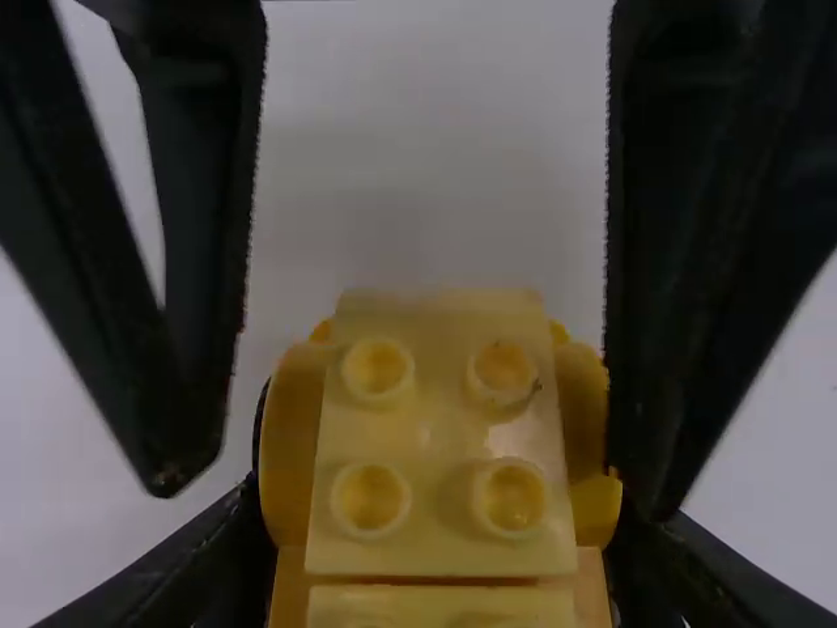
Operator: Is the yellow build at x=437, y=438 positioned less than 0.052 meters from the arm's fingertips? (Y/N)
Robot: Y
